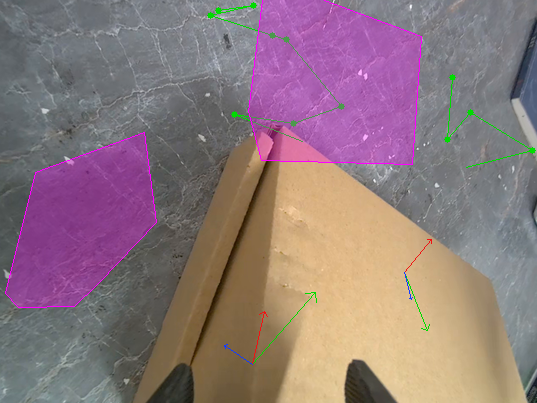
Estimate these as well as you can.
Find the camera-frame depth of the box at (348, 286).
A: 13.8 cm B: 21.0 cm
A: 13.8 cm
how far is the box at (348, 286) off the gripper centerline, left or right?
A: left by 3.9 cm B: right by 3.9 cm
B: right by 3.9 cm
